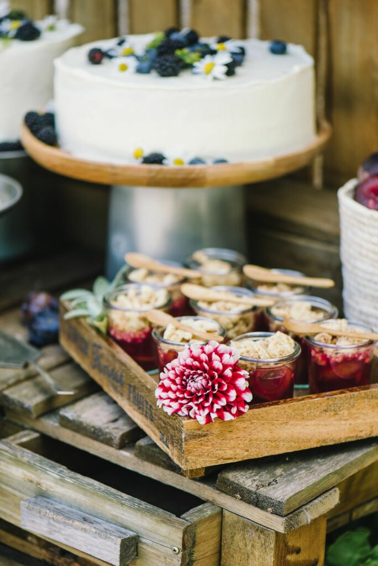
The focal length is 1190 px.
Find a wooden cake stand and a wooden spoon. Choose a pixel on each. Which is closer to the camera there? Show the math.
Wooden cake stand: pixel (168, 204), depth ≈ 124.8 cm
Wooden spoon: pixel (220, 295), depth ≈ 109.6 cm
Depths: 109.6 < 124.8
Answer: wooden spoon
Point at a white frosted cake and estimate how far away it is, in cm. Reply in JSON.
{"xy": [184, 100], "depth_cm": 113.8}
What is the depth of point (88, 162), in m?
1.176
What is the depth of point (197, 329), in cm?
103.8
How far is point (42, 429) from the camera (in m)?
1.129
